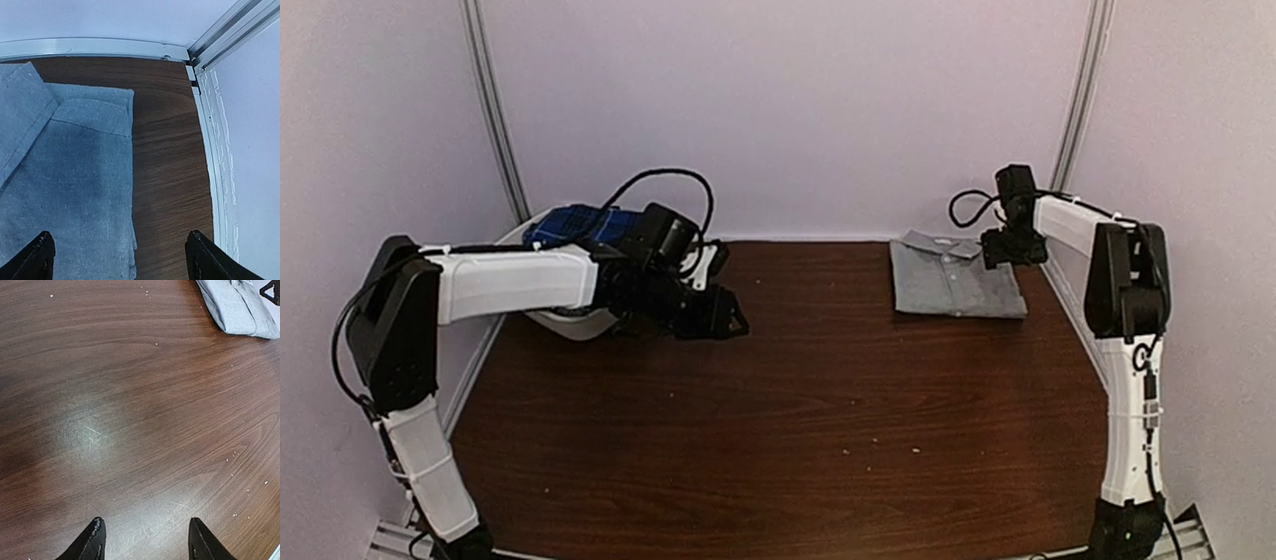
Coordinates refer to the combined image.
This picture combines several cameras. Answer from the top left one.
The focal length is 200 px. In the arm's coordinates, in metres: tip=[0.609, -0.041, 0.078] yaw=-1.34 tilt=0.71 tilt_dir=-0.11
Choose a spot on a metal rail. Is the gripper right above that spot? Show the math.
Metal rail: at (62, 47)
Where the gripper would land: (107, 232)
Offset right in the picture: about -0.039 m
Offset up in the picture: about 0.163 m
Picture right, in the arm's axes = (cos(yaw), sin(yaw)) = (cos(-1.34), sin(-1.34)) = (0.229, -0.973)
Picture up, in the arm's axes = (-sin(yaw), cos(yaw)) = (0.973, 0.229)
Move = offset right * picture right + offset up * picture up = -0.039 * (0.229, -0.973) + 0.163 * (0.973, 0.229) = (0.150, 0.075) m
Goal = tip + move = (0.609, -0.041) + (0.150, 0.075) = (0.759, 0.034) m
Length of the move = sqrt(0.150^2 + 0.075^2) = 0.168 m
Lined up (within 0.02 m)? 0.168 >= 0.02, so no
